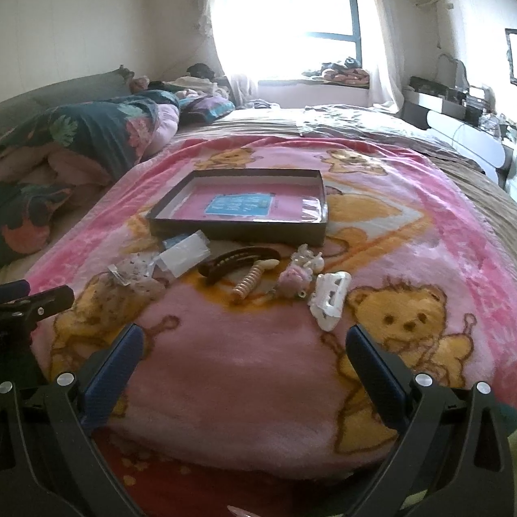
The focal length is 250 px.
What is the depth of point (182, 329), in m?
0.266
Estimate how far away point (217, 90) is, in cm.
207.2
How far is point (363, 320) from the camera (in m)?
0.250
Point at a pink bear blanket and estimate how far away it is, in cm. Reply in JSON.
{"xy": [246, 385], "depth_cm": 21.7}
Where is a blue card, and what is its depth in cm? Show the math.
Location: (225, 203)
Opposite edges: (208, 204), (270, 204)
Span in the image = 270 - 208 = 62 px
Actual span ≈ 12.4 cm
Distance = focal length × actual span / span in the image = 250 × 12.4 / 62 = 50.0 cm
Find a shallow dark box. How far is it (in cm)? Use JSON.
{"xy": [309, 229], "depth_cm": 35.0}
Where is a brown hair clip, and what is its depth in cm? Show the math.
Location: (221, 266)
Opposite edges: (202, 275), (273, 248)
Span in the image = √((273 - 202)² + (275 - 248)²) = 76 px
Actual span ≈ 10.0 cm
Distance = focal length × actual span / span in the image = 250 × 10.0 / 76 = 32.9 cm
